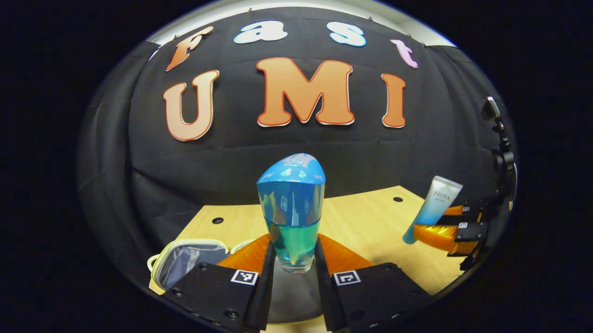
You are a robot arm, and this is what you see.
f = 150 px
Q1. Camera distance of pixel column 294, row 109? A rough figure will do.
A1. approximately 52 cm

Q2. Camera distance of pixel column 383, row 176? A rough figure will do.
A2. approximately 70 cm

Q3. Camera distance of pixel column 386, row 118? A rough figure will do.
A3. approximately 57 cm

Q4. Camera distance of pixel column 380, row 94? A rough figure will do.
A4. approximately 51 cm

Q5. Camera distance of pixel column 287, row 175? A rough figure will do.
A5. approximately 8 cm

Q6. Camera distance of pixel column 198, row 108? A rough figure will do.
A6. approximately 46 cm

